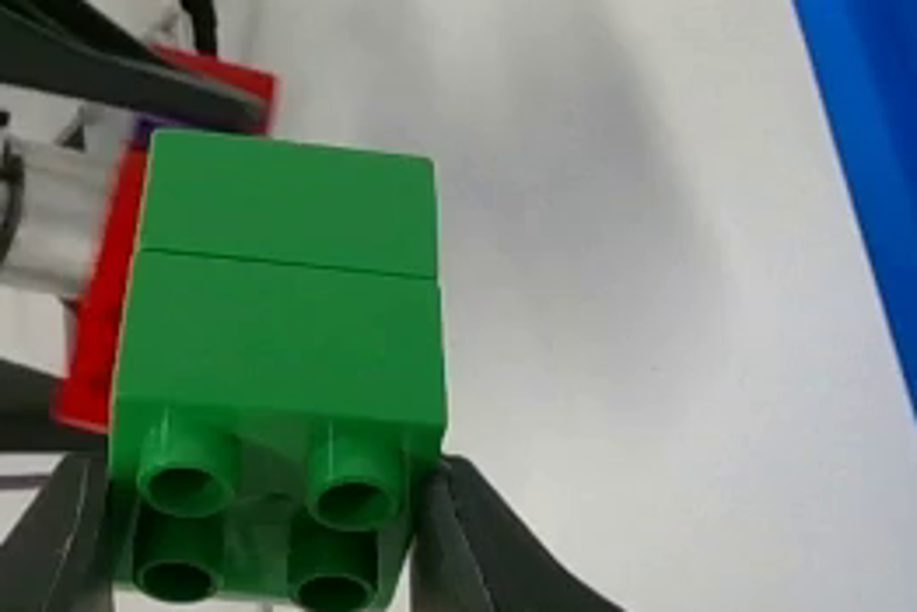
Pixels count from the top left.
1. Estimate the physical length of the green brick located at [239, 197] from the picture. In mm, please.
Looks like 31 millimetres.
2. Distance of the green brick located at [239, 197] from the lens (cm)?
14.7 centimetres or so.
